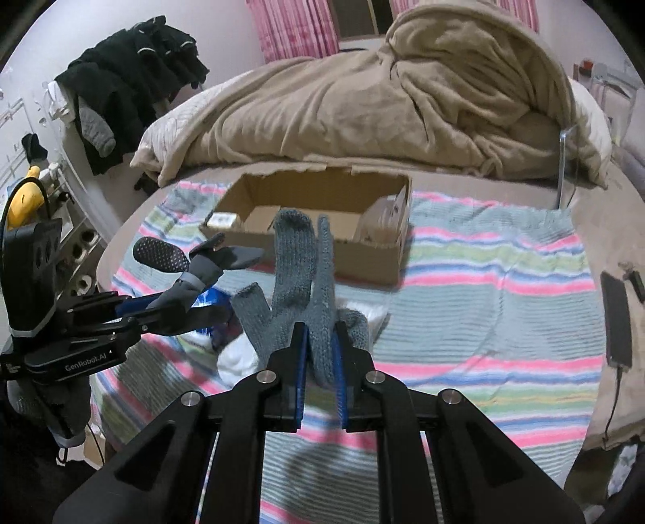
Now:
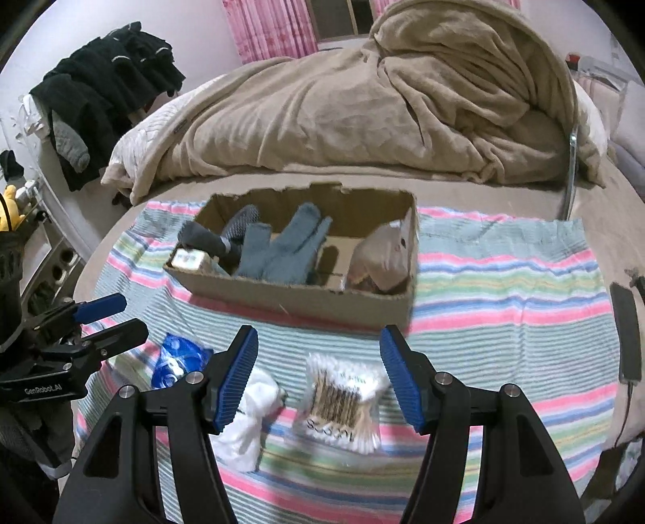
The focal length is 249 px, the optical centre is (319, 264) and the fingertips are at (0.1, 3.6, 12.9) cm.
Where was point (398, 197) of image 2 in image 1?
[397, 179]
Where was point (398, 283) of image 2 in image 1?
[390, 236]
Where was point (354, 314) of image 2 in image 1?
[354, 267]
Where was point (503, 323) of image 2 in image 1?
[483, 284]
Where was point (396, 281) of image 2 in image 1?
[388, 235]
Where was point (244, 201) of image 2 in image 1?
[270, 180]
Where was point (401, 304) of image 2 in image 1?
[392, 258]
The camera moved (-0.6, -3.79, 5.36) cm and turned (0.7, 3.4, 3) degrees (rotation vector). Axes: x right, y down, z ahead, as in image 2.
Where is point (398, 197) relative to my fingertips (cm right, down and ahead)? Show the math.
Match in image 1: (397, 179)
Lens distortion: too large to triangulate
Depth by eye ≈ 23.3 cm
Right of the camera ≈ 8.0 cm
Down from the camera ≈ -6.6 cm
From the fingertips = (right, down, depth) − fingertips = (8.0, -6.6, 23.3) − (0.1, 3.6, 12.9) = (7.9, -10.2, 10.4) cm
Between the fingers? no
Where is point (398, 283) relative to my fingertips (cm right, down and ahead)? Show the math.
Match in image 1: (390, 236)
Lens distortion: small
With the camera's turn undone = (390, 236) rotated by (-0.7, -3.4, -3) degrees = (373, 236)
Shift in y = 236 − 283 = -47 px
Pixels from centre = 236 − 264 = -28 px
Depth = (focal length × move down − pixels from centre × move ahead) ÷ shift = (249 × (-3.79) − (-28) × 5.36) ÷ (-47) = (-943.71 − (-150.08)) ÷ (-47) = -793.63 ÷ (-47) = 16.9 cm
Right of the camera ≈ 5.6 cm
Down from the camera ≈ 1.3 cm
From the fingertips = (right, down, depth) − fingertips = (5.6, 1.3, 16.9) − (0.1, 3.6, 12.9) = (5.5, -2.3, 4.0) cm
Between the fingers? no
